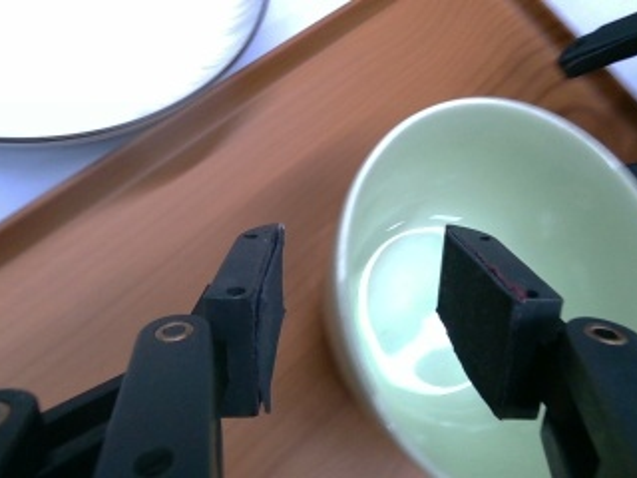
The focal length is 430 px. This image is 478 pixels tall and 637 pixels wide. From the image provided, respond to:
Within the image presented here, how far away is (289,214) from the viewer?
0.181m

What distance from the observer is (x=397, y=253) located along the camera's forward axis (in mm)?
185

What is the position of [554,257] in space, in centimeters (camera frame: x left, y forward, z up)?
(-9.7, 17.7, -0.8)

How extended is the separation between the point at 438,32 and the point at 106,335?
0.219m

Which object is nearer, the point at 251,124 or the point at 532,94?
the point at 251,124

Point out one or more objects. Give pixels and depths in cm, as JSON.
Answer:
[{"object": "white plate", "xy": [48, 60], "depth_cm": 16.5}]

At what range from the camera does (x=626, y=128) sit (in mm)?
253

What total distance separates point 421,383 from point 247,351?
0.119 meters

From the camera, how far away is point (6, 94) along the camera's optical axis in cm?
15.7

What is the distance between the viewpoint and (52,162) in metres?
0.160

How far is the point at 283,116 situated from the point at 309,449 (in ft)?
0.448

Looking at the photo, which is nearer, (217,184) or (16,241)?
(16,241)

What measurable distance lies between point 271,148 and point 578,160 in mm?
119

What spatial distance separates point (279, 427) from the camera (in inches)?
6.13

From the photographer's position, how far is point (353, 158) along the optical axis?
0.647ft

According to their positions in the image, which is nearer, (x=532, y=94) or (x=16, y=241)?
(x=16, y=241)

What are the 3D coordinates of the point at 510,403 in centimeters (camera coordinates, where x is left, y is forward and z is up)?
(-3.5, 7.7, -3.0)

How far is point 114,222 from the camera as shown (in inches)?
6.28
